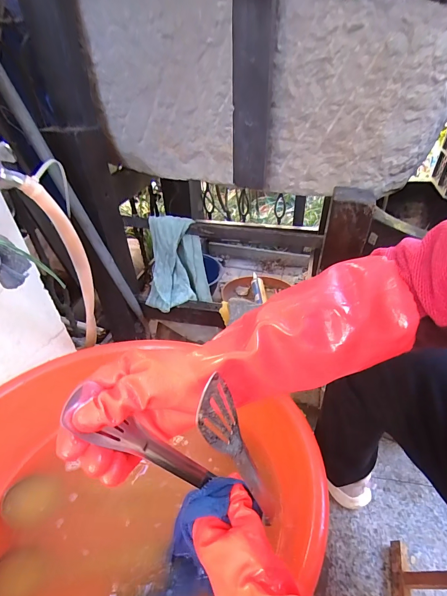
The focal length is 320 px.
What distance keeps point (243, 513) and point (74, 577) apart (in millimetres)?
335

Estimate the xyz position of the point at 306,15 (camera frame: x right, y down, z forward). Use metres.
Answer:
(0.161, -0.482, 0.691)

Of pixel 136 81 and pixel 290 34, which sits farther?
pixel 136 81

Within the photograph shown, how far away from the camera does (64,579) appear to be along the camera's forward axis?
424 mm

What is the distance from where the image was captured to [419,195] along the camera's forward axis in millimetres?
1201

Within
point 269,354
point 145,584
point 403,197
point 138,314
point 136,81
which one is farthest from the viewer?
point 403,197

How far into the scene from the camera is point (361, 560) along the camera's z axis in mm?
545

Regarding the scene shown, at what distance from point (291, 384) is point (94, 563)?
0.442 m

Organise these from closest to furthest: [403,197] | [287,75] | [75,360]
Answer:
[75,360] < [287,75] < [403,197]

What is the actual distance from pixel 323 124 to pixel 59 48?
1.780ft

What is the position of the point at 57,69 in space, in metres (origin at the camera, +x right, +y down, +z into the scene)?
(-0.319, -0.427, 0.810)

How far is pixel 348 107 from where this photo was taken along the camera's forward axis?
2.363 feet

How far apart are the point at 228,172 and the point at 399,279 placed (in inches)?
24.97

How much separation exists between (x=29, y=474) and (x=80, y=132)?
678mm

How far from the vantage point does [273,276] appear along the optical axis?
5.002ft

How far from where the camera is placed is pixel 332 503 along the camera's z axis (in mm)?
652

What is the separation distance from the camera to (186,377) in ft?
0.856

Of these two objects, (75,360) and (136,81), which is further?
(136,81)

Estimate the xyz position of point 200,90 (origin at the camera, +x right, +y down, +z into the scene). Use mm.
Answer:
(-35, -404, 791)

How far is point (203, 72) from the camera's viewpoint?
2.543ft

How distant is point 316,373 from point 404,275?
119 millimetres

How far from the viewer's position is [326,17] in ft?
2.212

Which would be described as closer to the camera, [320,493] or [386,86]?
[320,493]
